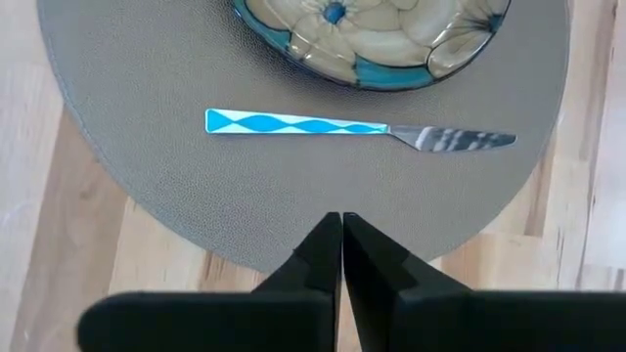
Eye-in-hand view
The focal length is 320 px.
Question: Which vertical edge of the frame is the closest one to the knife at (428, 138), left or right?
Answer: right

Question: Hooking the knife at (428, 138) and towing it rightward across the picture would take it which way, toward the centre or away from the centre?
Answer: away from the centre

